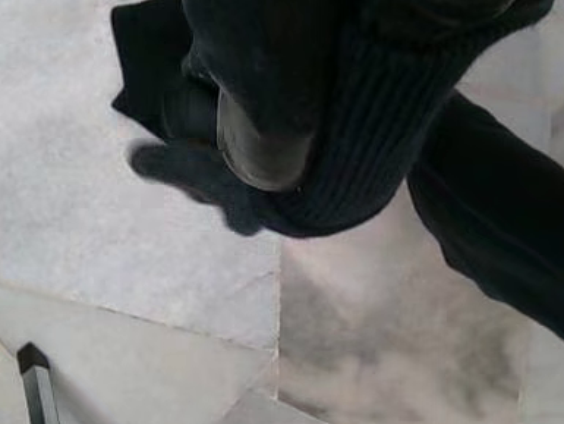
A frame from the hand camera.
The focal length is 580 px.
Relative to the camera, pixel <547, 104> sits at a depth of 64.8 centimetres.
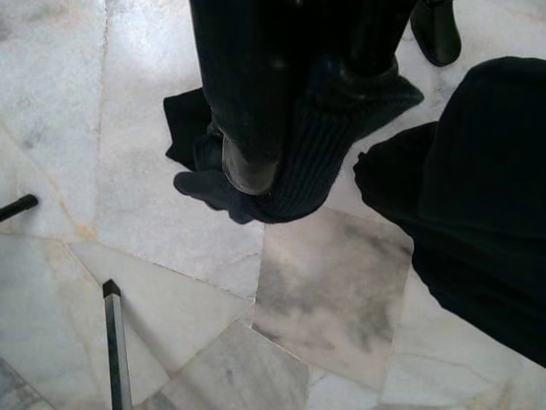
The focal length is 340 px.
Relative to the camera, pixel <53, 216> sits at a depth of 62.9 centimetres.
